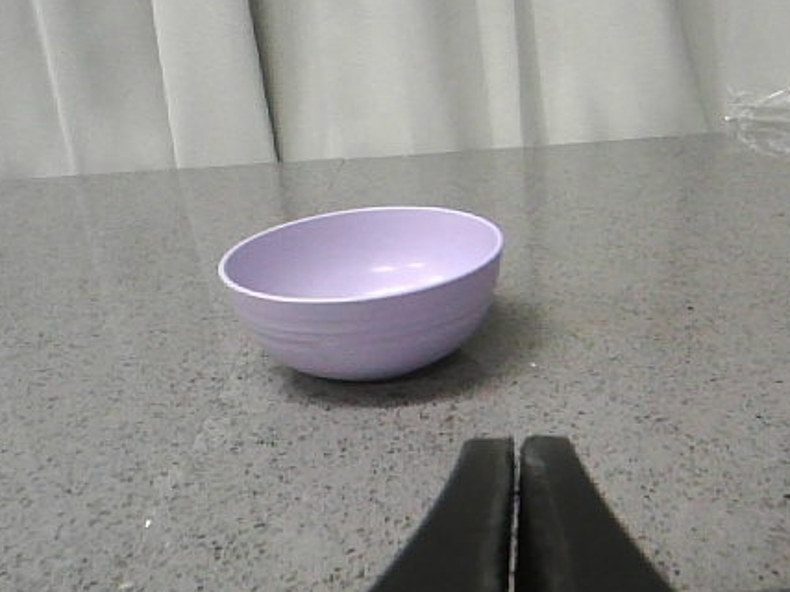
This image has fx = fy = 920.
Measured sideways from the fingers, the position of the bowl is 6.3 cm to the left.
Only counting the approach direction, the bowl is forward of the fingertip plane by 36.7 cm.
